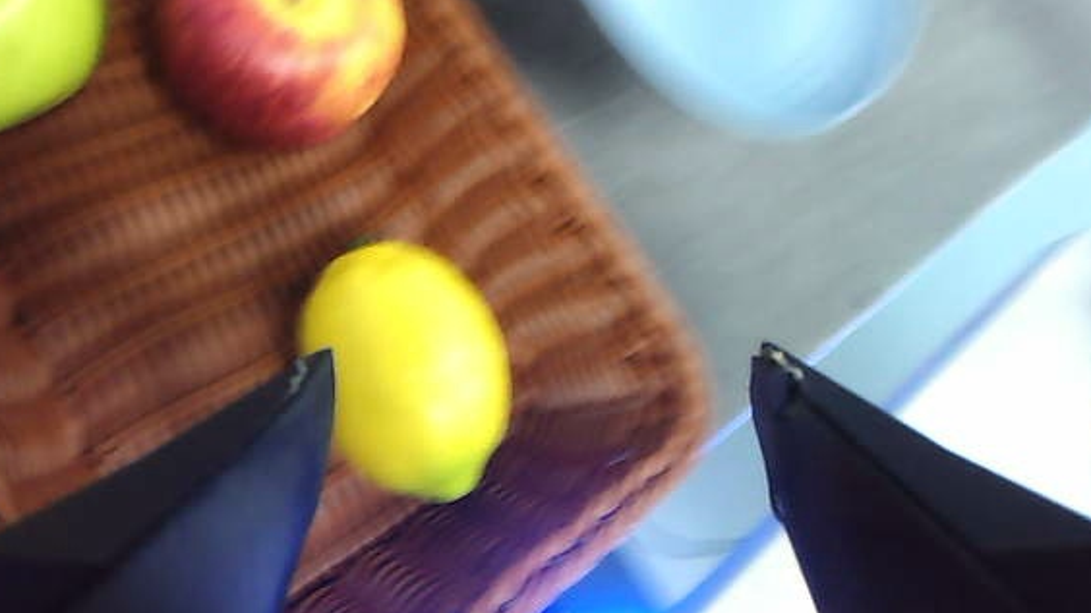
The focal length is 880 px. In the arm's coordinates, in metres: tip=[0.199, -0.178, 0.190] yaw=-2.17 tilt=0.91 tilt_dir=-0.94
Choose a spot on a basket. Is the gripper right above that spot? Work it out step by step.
Basket: at (117, 260)
Where the gripper would land: (327, 522)
Error right in the picture ≈ -0.075 m
Error up in the picture ≈ 0.074 m
Picture right, in the arm's axes = (cos(yaw), sin(yaw)) = (cos(-2.17), sin(-2.17)) = (-0.564, -0.826)
Picture up, in the arm's axes = (-sin(yaw), cos(yaw)) = (0.826, -0.564)
Move = error right × picture right + error up × picture up = -0.075 × (-0.564, -0.826) + 0.074 × (0.826, -0.564) = (0.103, 0.020) m
Goal = tip + move = (0.199, -0.178) + (0.103, 0.020) = (0.302, -0.158) m
Distance to move = √(0.103² + 0.020²) = 0.105 m
Lined up (within 0.02 m)? 0.105 ≥ 0.02, so no
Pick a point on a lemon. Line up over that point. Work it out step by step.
Lemon: at (409, 327)
Where the gripper would land: (327, 522)
Error right in the picture ≈ 0.007 m
Error up in the picture ≈ 0.046 m
Picture right, in the arm's axes = (cos(yaw), sin(yaw)) = (cos(-2.17), sin(-2.17)) = (-0.564, -0.826)
Picture up, in the arm's axes = (-sin(yaw), cos(yaw)) = (0.826, -0.564)
Move = error right × picture right + error up × picture up = 0.007 × (-0.564, -0.826) + 0.046 × (0.826, -0.564) = (0.034, -0.032) m
Goal = tip + move = (0.199, -0.178) + (0.034, -0.032) = (0.233, -0.210) m
Distance to move = √(0.034² + (-0.032)²) = 0.047 m
Already lined up (within 0.02 m)? 0.047 ≥ 0.02, so no
